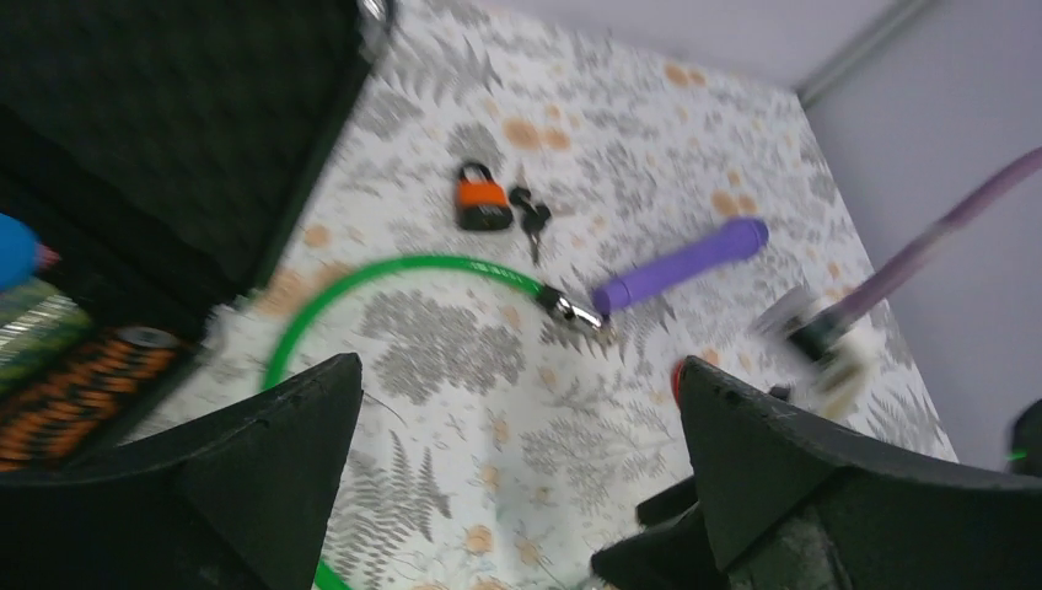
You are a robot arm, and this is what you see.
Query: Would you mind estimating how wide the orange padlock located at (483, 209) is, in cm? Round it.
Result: 4
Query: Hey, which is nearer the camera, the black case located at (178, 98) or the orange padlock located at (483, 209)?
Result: black case
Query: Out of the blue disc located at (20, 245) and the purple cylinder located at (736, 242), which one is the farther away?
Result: purple cylinder
